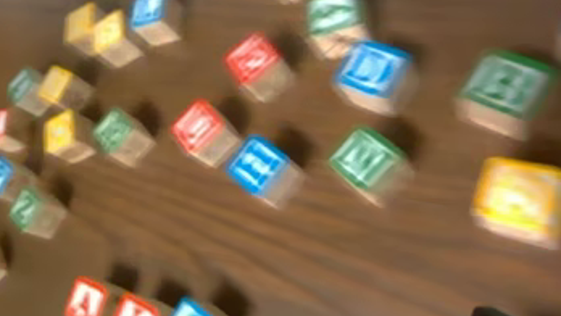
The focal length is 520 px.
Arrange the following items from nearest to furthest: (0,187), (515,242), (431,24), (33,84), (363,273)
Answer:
1. (515,242)
2. (363,273)
3. (431,24)
4. (0,187)
5. (33,84)

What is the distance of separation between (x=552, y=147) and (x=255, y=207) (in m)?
0.167

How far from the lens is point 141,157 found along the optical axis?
15.79 inches

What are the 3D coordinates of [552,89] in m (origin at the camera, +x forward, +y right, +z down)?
(0.307, 0.140, -0.036)

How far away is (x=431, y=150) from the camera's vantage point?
0.320 metres

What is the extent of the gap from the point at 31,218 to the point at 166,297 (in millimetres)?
133

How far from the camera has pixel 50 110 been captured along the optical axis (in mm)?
464

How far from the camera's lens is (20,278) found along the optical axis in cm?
41.1

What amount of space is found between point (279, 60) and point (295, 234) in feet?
0.371

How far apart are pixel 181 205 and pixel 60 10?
10.89 inches

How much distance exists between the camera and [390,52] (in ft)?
1.035

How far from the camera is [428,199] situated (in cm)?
31.1

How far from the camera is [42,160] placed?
447mm

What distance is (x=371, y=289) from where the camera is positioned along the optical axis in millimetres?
305

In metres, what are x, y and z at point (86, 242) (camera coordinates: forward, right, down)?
(0.396, -0.154, 0.068)

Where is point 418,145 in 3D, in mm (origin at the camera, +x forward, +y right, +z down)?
(323, 78, -7)

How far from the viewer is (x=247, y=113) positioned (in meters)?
0.377

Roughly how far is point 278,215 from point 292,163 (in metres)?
0.038

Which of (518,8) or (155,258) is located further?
(155,258)

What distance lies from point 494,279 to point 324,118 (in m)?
0.135

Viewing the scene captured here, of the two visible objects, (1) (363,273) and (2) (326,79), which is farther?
(2) (326,79)

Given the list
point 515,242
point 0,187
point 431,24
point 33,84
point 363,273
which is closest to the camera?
point 515,242

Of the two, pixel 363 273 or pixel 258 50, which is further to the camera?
pixel 258 50
